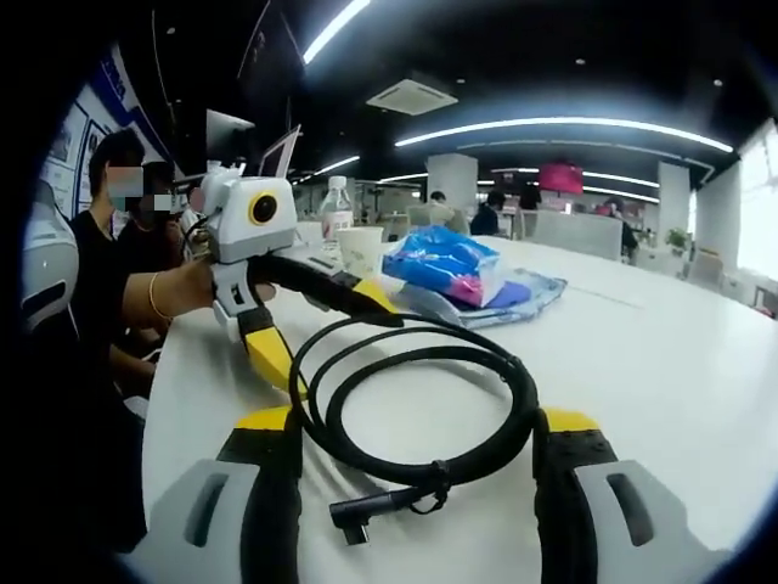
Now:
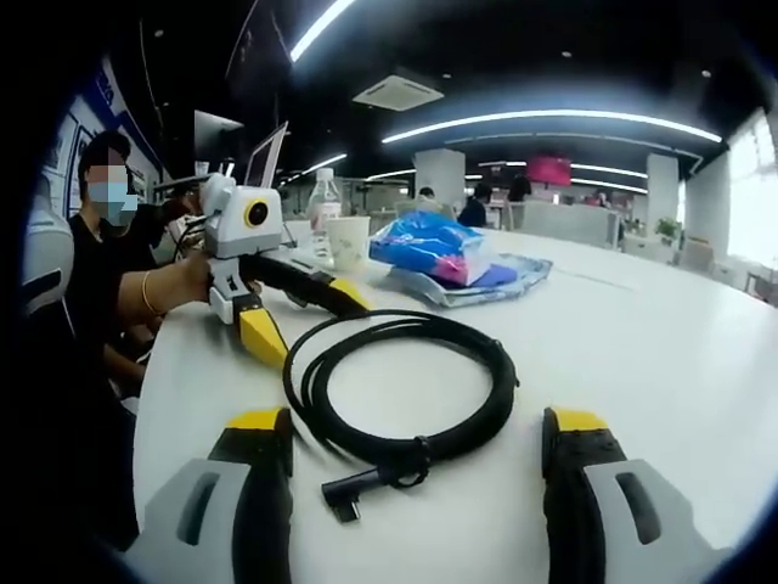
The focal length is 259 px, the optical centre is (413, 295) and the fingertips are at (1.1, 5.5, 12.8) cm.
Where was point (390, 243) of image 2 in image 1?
[404, 259]
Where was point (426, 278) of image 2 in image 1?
[439, 297]
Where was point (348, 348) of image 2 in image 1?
[360, 374]
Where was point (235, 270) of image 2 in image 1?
[242, 277]
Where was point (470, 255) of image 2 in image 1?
[485, 275]
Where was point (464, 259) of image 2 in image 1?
[480, 280]
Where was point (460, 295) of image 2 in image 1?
[474, 317]
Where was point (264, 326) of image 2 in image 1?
[273, 350]
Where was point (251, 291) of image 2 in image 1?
[258, 304]
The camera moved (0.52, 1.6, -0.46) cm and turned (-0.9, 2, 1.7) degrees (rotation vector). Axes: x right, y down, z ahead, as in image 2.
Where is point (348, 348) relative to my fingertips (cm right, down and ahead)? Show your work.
In image 1: (360, 374)
Lens distortion: small
With the camera's turn undone = (360, 374) rotated by (0.9, -2, -1.7) degrees = (353, 372)
Parallax in y = 372 − 348 = 24 px
Pixels from centre = 372 − 295 = 77 px
Depth = (focal length × move down − pixels from centre × move ahead) ÷ parallax = (259 × 1.6 − 77 × (-0.46)) ÷ 24 = (414.4 − (-35.42)) ÷ 24 = 449.82 ÷ 24 = 18.7 cm
Right of the camera ≈ -4.9 cm
Down from the camera ≈ 4.0 cm
Offset = (right, down, depth) − fingertips = (-4.9, 4.0, 18.7) − (1.1, 5.5, 12.8) = (-6.0, -1.5, 5.9) cm
Would closing now pinch that exact spot? no
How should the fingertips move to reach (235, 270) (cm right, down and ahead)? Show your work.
In image 1: (242, 277)
Lens distortion: too large to triangulate
Estimated depth ≈ 19.0 cm
Right of the camera ≈ -15.9 cm
Down from the camera ≈ -2.2 cm
Offset = (right, down, depth) − fingertips = (-15.9, -2.2, 19.0) − (1.1, 5.5, 12.8) = (-17.0, -7.7, 6.2) cm
Would closing now pinch that exact spot? no
